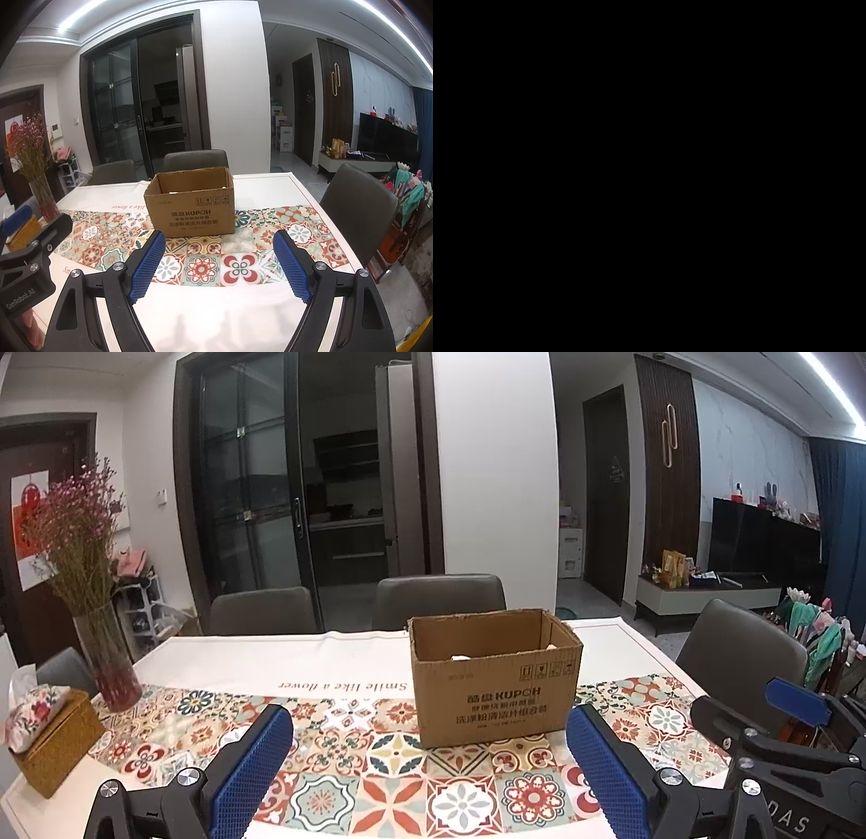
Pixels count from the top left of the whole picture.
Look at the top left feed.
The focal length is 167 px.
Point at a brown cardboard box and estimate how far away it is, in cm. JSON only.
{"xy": [191, 201], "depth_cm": 40.6}
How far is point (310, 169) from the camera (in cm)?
263.7
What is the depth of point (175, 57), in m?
2.711
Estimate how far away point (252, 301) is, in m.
0.276
